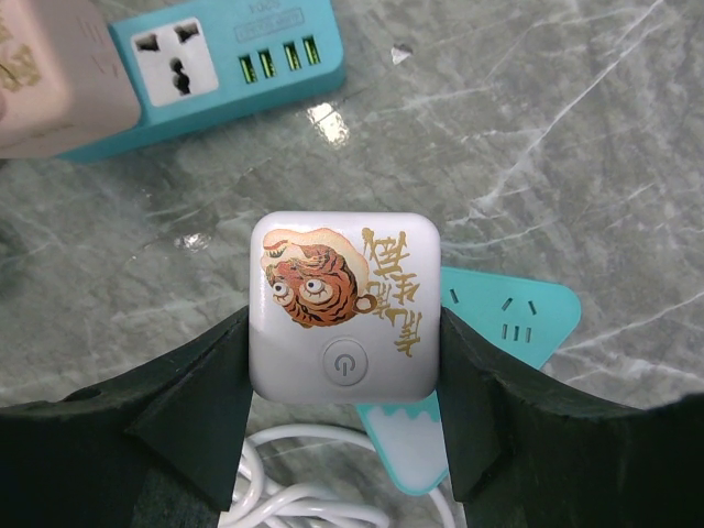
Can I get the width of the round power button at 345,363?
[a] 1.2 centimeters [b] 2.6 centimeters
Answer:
[a] 1.2 centimeters
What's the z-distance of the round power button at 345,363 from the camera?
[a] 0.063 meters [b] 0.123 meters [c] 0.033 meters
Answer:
[b] 0.123 meters
